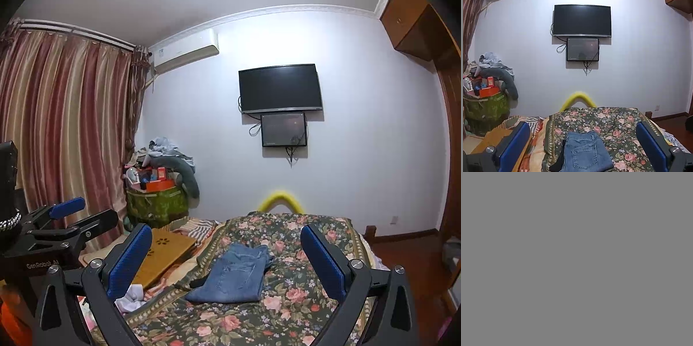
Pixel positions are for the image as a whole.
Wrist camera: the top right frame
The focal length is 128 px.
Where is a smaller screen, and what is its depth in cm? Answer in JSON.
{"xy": [583, 49], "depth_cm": 149.4}
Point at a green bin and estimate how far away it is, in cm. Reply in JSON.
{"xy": [486, 109], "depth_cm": 114.0}
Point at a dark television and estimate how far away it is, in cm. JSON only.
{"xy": [582, 20], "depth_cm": 142.0}
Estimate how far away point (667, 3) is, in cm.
146.8
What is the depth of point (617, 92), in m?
1.72
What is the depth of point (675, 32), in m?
1.61
